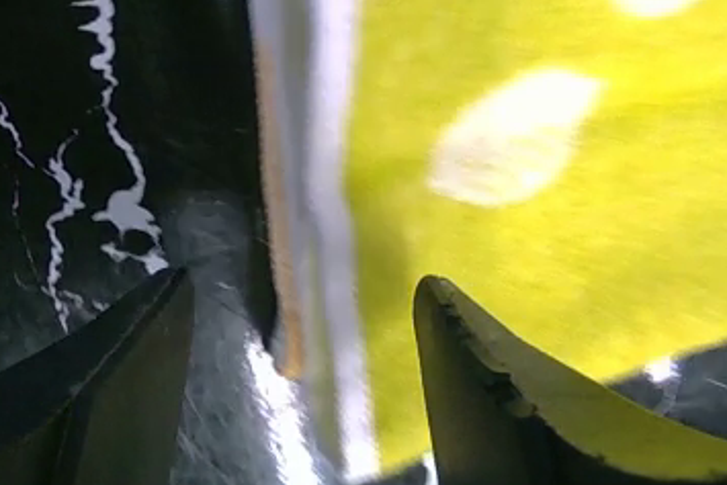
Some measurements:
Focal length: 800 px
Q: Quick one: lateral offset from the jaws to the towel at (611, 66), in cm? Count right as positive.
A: 5.9
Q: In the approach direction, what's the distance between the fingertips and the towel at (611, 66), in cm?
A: 3.5
